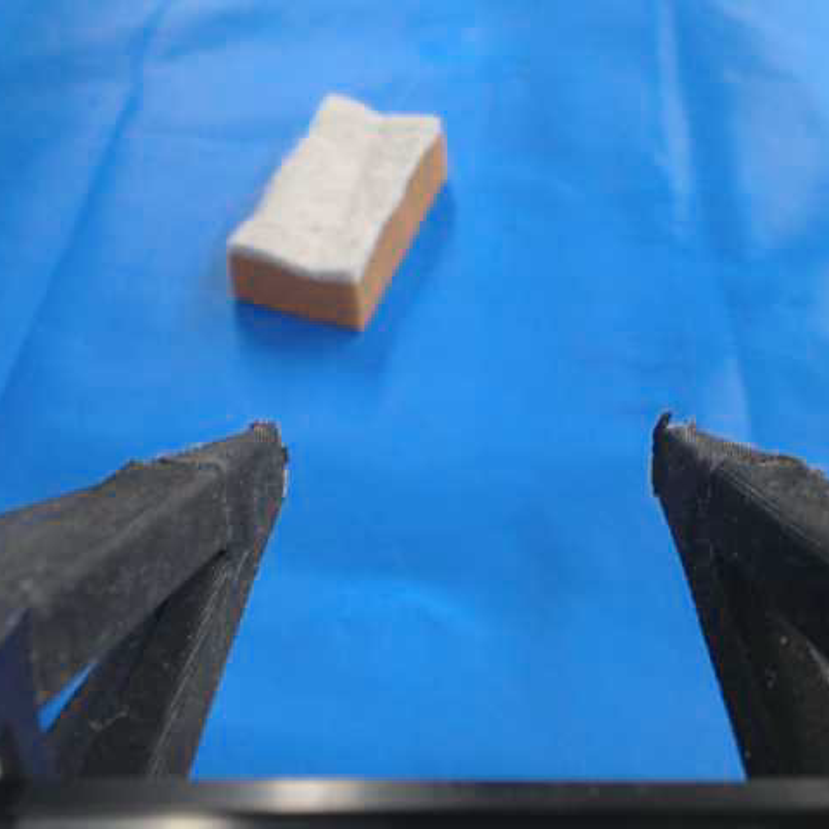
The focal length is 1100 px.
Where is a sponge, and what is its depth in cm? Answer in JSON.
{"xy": [342, 209], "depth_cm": 44.1}
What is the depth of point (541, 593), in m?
0.366
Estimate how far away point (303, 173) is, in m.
0.450
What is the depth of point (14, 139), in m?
0.505
